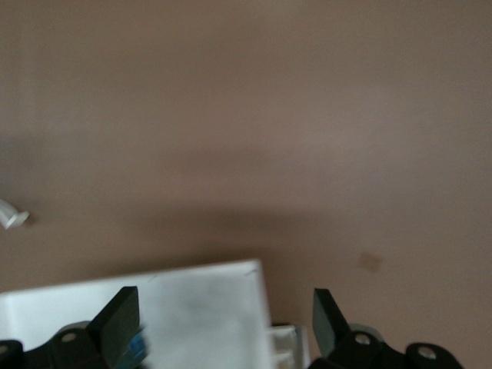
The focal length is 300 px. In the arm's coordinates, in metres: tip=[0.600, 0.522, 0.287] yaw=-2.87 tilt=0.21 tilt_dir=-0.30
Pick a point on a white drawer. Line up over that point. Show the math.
White drawer: pixel (192, 307)
Where the gripper would land: (272, 223)
Gap right in the image ~ -0.054 m
Gap up in the image ~ -0.048 m
Image right, in the arm's axes = (cos(yaw), sin(yaw)) = (cos(-2.87), sin(-2.87)) = (-0.963, -0.268)
Image up, in the arm's axes = (-sin(yaw), cos(yaw)) = (0.268, -0.963)
Move = gap right * image right + gap up * image up = -0.054 * (-0.963, -0.268) + (-0.048) * (0.268, -0.963) = (0.039, 0.061) m
Goal = tip + move = (0.600, 0.522) + (0.039, 0.061) = (0.639, 0.583) m
Length of the move = sqrt(0.039**2 + 0.061**2) = 0.072 m
Lined up before the move (within 0.02 m)? 0.072 >= 0.02, so no
